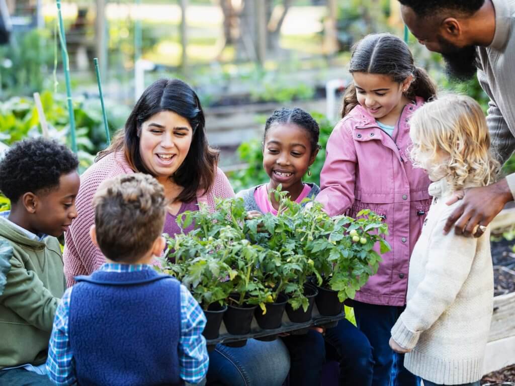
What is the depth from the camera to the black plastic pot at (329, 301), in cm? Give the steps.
Edges: (326, 288), (326, 316)
Actual size parallel to the image plane: about 9.9 cm
Size in the image = 316 - 288 = 28 px
Focal length: about 660 px
Distance = focal length * actual size / size in the image = 660 * 9.9 / 28 = 233.4 cm
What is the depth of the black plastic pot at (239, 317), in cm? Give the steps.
Edges: (223, 318), (253, 318)
Actual size parallel to the image plane: about 9.6 cm
Size in the image = 253 - 223 = 30 px
Distance = focal length * actual size / size in the image = 660 * 9.6 / 30 = 211.2 cm
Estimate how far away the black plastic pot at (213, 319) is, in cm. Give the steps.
Edges: (216, 302), (206, 339)
Actual size parallel to the image plane: about 11.9 cm
Size in the image = sqrt((216 - 206)^2 + (339 - 302)^2) = 38 px
Distance = focal length * actual size / size in the image = 660 * 11.9 / 38 = 206.7 cm
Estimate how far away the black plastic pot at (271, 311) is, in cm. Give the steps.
Edges: (279, 295), (278, 328)
Actual size parallel to the image plane: about 10.8 cm
Size in the image = sqrt((279 - 278)^2 + (328 - 295)^2) = 33 px
Distance = focal length * actual size / size in the image = 660 * 10.8 / 33 = 216.0 cm
